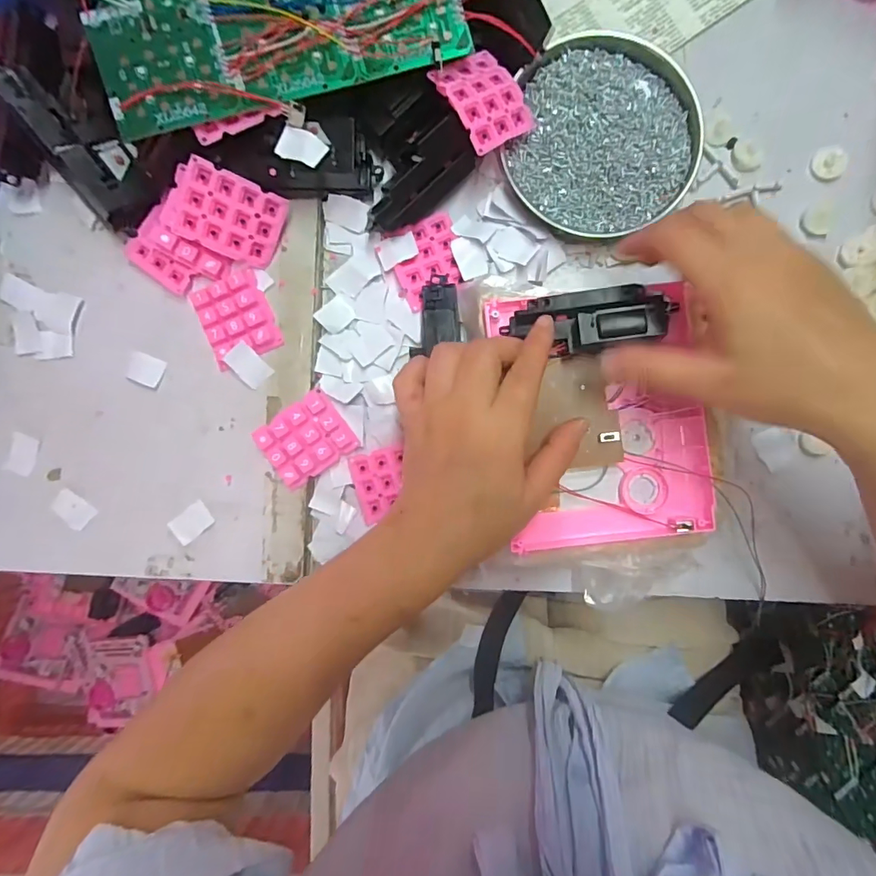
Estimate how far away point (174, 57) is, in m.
0.279
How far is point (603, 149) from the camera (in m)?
0.322
